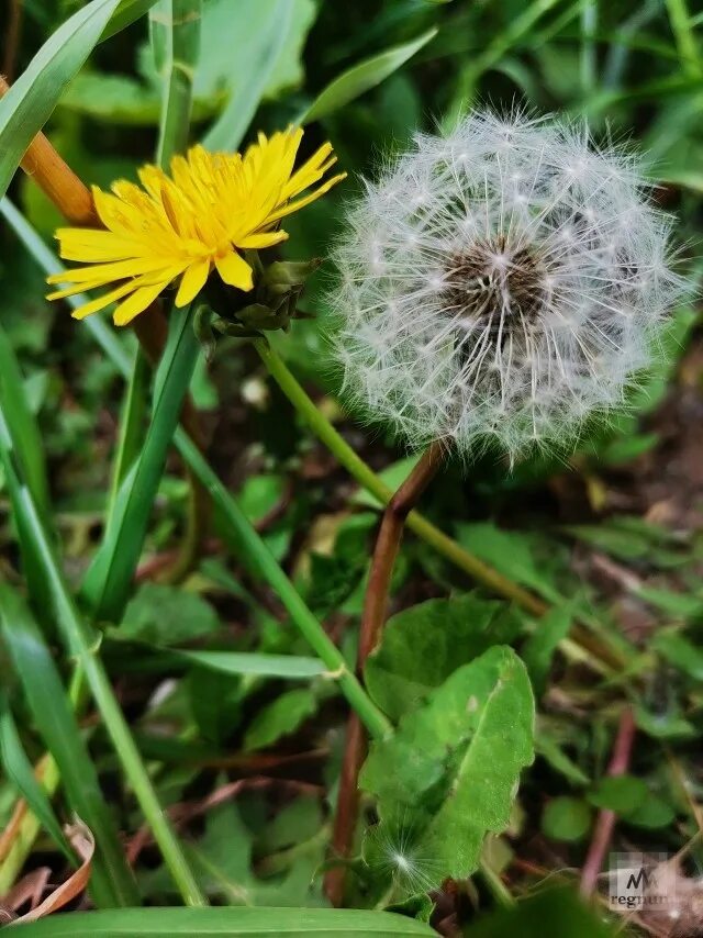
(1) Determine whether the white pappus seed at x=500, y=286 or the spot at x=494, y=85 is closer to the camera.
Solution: The white pappus seed at x=500, y=286
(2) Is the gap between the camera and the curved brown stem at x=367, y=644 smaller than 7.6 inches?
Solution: Yep
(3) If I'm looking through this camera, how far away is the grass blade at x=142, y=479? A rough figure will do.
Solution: 6 inches
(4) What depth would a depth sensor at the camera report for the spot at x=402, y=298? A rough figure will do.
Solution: 6 inches
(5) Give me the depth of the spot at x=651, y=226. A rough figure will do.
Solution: 6 inches
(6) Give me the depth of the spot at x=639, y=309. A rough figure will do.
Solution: 5 inches
